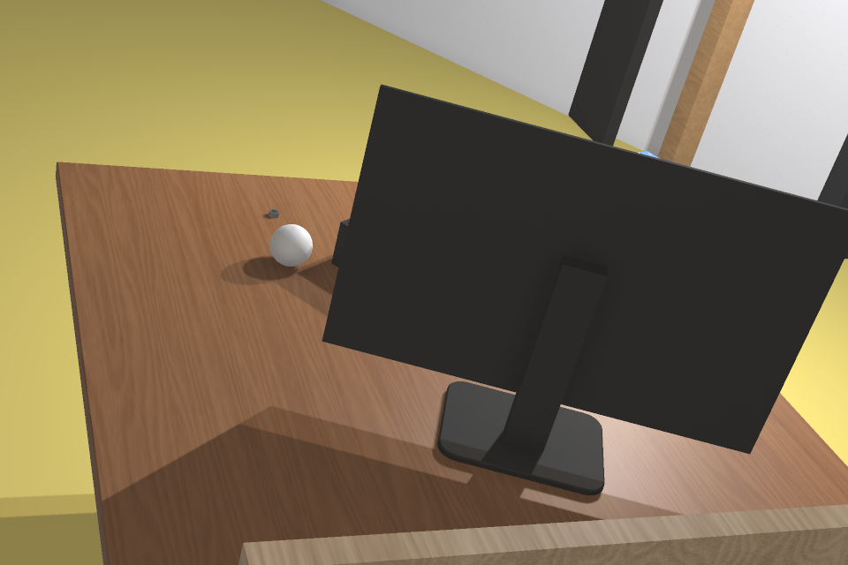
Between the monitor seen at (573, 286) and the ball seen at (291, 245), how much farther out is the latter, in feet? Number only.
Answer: 1.2
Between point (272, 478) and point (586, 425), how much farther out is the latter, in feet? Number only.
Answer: 0.7
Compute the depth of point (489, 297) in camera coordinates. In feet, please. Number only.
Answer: 4.6
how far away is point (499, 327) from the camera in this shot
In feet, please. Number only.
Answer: 4.6
